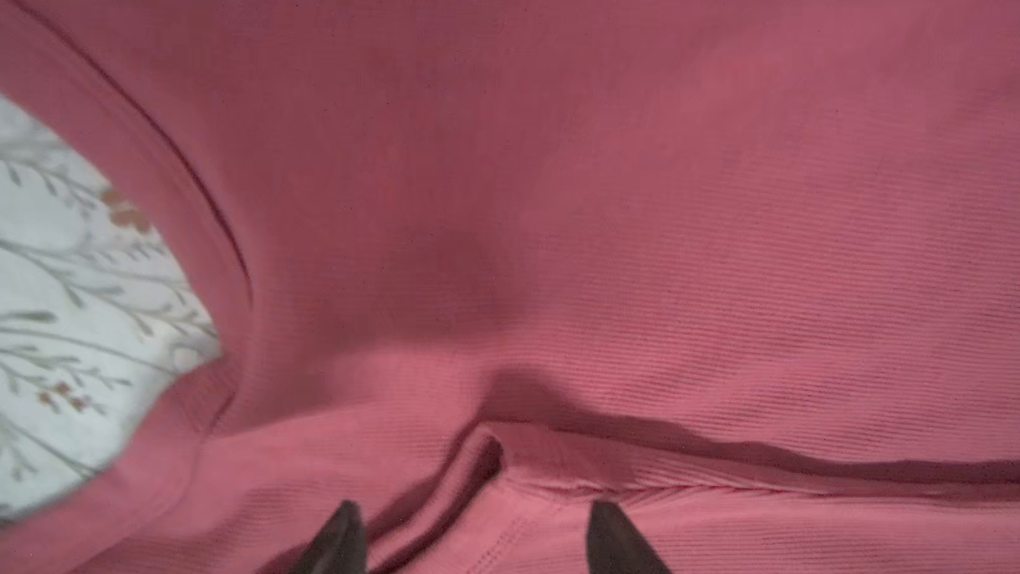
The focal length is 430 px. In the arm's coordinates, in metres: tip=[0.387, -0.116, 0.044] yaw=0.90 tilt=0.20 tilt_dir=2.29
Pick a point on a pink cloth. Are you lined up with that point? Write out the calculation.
Pink cloth: pixel (647, 206)
Spot straight below the gripper: (475, 425)
Gap right in the image ≈ 0.047 m
Gap up in the image ≈ 0.063 m
Image right, in the arm's axes = (cos(yaw), sin(yaw)) = (cos(0.90), sin(0.90)) = (0.622, 0.783)
Image up, in the arm's axes = (-sin(yaw), cos(yaw)) = (-0.783, 0.622)
Move = gap right × image right + gap up × image up = 0.047 × (0.622, 0.783) + 0.063 × (-0.783, 0.622) = (-0.020, 0.076) m
Target = tip + move = (0.387, -0.116) + (-0.020, 0.076) = (0.367, -0.040) m
Length of the move = √((-0.020)² + 0.076²) = 0.079 m
Lined up (within 0.02 m)? 0.079 ≥ 0.02, so no
